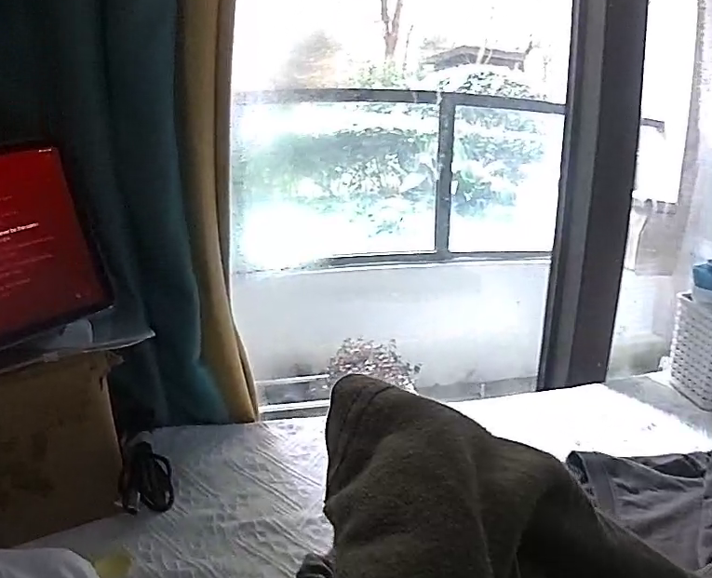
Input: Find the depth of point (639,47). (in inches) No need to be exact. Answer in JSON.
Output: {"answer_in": 23}
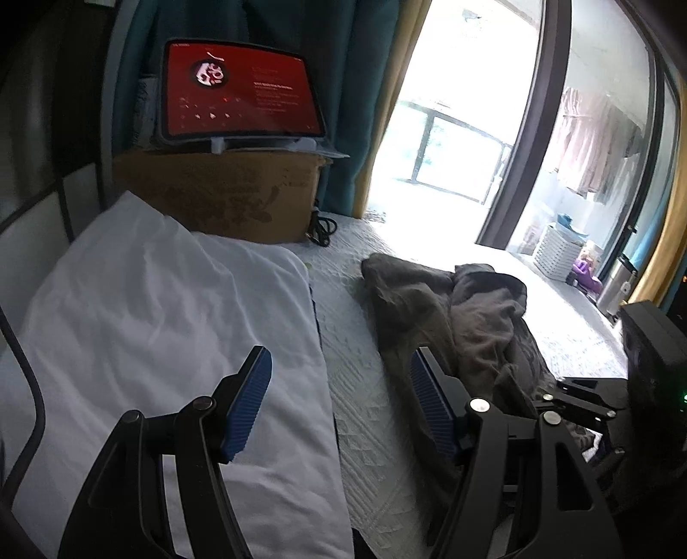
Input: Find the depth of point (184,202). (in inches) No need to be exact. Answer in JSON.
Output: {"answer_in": 10}
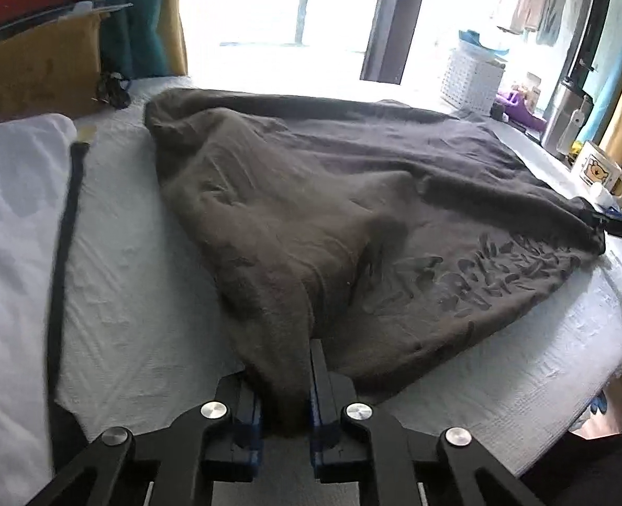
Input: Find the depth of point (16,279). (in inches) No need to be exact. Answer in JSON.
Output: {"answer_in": 4}
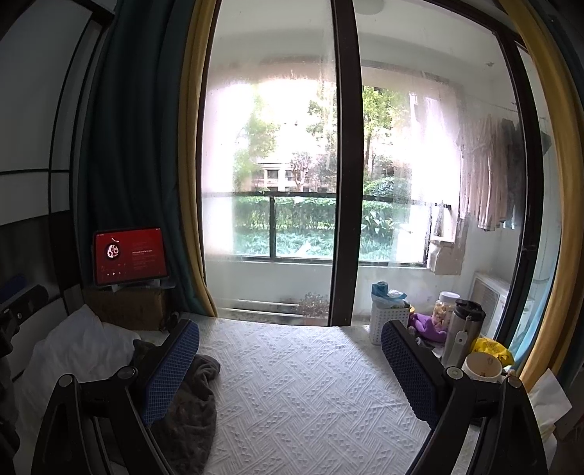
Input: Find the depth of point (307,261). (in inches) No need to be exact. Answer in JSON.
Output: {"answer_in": 31}
